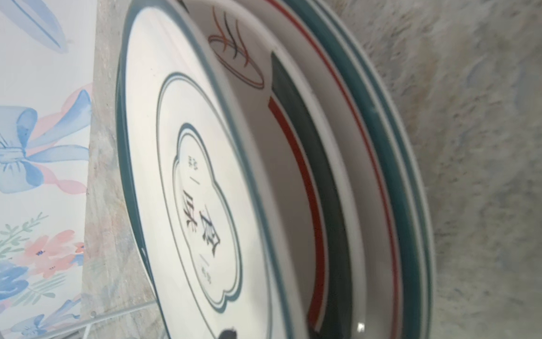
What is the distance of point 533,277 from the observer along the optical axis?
0.08 m

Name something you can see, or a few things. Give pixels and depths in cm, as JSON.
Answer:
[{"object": "tilted top plate", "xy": [202, 197], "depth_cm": 13.8}]

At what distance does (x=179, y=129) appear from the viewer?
142mm

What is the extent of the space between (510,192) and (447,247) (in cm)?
2.4

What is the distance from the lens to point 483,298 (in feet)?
0.30

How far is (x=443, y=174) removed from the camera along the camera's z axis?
94mm

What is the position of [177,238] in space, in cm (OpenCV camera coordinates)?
(-5.1, 3.6, 17.4)

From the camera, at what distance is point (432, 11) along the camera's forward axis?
88 mm

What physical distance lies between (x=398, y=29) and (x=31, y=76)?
1.215ft

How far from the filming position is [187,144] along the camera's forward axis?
0.14 m

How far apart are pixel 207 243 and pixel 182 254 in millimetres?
37

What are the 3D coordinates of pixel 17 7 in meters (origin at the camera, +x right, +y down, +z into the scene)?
(-0.223, -0.134, 0.276)

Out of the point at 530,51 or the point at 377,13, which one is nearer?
the point at 530,51

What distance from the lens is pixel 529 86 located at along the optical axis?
0.08 meters

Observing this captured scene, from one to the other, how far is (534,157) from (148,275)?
212 millimetres

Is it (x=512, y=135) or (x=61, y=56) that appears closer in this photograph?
(x=512, y=135)

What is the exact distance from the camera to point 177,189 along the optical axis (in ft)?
0.53

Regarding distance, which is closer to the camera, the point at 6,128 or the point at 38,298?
the point at 6,128
